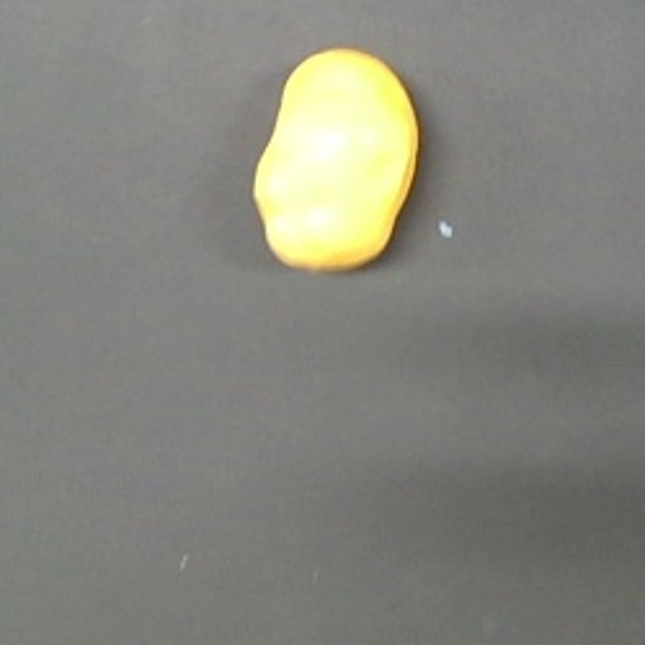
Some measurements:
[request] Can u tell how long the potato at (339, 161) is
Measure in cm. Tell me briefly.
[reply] 9.3 cm, roughly.
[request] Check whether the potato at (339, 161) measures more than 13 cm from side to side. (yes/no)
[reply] no
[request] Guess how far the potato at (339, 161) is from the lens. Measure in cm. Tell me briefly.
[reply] Close to 40.4 cm.
